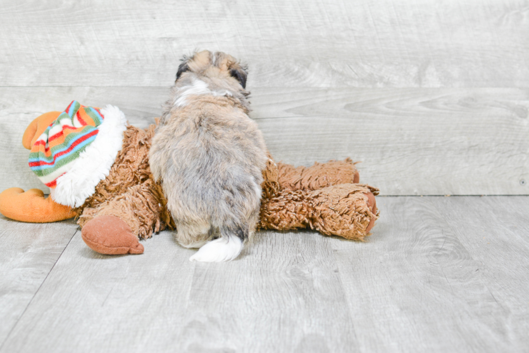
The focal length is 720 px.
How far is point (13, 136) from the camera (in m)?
0.941
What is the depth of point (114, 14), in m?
0.902
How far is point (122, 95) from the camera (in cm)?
92.5
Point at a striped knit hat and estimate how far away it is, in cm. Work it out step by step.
Location: (77, 151)
Opposite edges: (52, 197), (111, 106)
Span in the image = √((111 - 52)² + (197 - 106)²) = 108 px
Physical span ≈ 12.5 cm
Distance from the camera = focal length · physical span / span in the image = 720 · 12.5 / 108 = 83.3 cm
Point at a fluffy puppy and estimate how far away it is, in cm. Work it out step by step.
Location: (209, 158)
Opposite edges: (204, 51), (215, 260)
Span in the image = √((215 - 204)² + (260 - 51)²) = 209 px
Physical span ≈ 22.5 cm
Distance from the camera = focal length · physical span / span in the image = 720 · 22.5 / 209 = 77.5 cm
